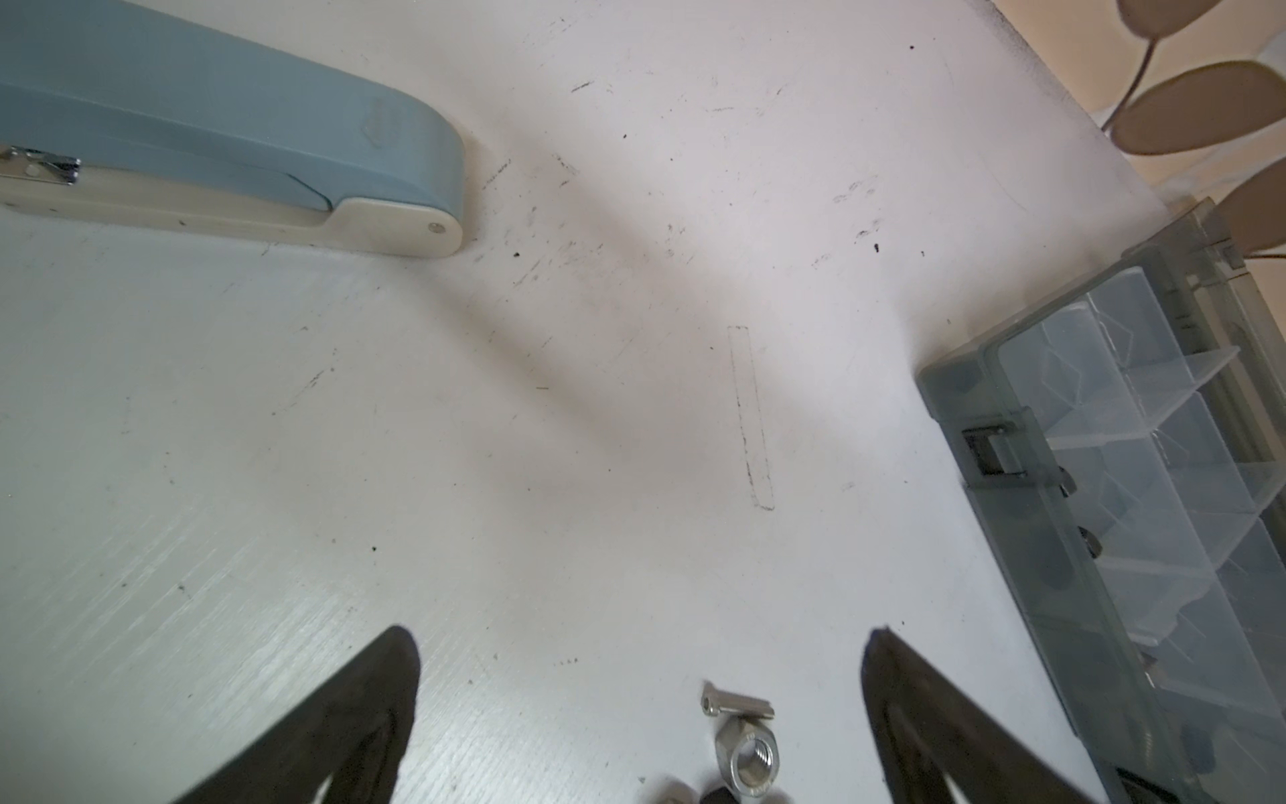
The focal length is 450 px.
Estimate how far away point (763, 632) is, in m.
0.211
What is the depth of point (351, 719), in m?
0.074
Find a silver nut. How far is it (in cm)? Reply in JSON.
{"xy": [743, 741], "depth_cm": 18.8}
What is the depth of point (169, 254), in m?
0.167
